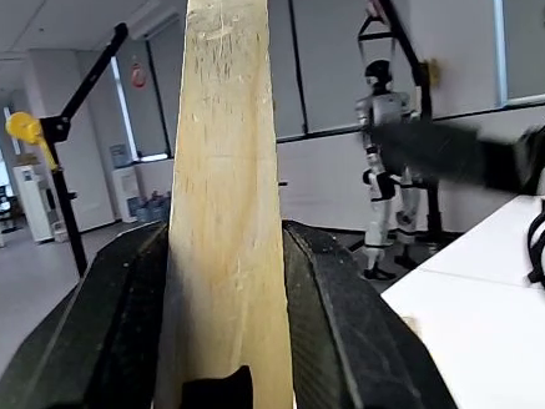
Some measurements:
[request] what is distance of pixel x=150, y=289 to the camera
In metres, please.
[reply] About 0.072 m from the camera.
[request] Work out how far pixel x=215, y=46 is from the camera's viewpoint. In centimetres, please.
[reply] Close to 11.2 cm.
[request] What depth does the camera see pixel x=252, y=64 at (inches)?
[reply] Roughly 4.4 in.
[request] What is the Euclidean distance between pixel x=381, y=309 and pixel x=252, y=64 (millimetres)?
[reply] roughly 79 mm
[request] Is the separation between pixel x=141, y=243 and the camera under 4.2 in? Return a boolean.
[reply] True
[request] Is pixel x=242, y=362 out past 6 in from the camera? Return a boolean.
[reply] False
